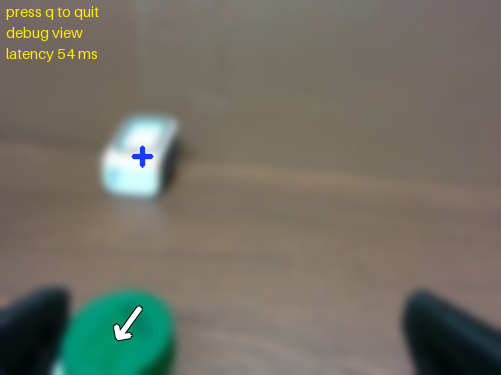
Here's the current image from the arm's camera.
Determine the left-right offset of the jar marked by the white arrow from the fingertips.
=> 0.070 metres to the left
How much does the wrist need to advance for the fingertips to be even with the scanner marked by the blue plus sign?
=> 0.409 metres
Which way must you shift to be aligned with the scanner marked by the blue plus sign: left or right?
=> left
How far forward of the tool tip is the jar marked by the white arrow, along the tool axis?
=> 0.077 metres
